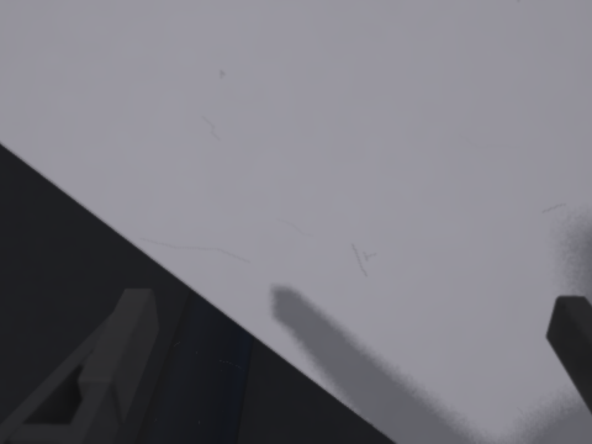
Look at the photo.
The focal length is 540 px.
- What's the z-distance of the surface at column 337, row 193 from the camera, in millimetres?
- Approx. 139 mm.
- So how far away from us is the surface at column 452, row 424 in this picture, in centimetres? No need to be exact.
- Approx. 18 cm.
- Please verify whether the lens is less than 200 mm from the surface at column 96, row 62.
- Yes.
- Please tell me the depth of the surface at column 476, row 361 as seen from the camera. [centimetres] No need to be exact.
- Approx. 16 cm.
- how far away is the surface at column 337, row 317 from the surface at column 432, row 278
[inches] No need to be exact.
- Approx. 1 in.
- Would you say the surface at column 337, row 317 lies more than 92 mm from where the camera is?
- Yes.
